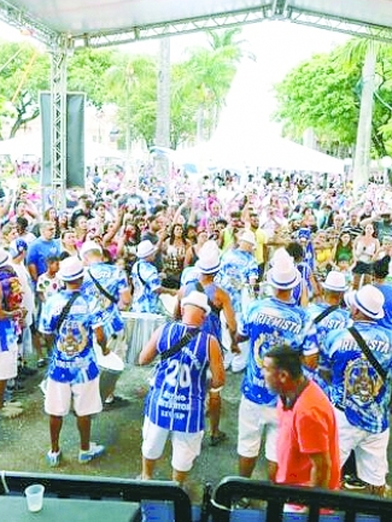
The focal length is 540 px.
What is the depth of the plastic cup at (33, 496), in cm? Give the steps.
Edges: (34, 484), (34, 513)
Physical size ≈ 10.3 cm
Size in the image = 513 - 484 = 29 px
Distance from the camera = focal length × physical size / size in the image = 540 × 10.3 / 29 = 191.8 cm
